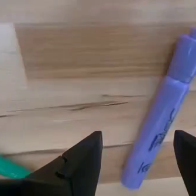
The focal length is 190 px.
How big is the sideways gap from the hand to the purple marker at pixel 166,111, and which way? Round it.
2 cm right.

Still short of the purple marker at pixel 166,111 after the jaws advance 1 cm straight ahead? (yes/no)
Yes.

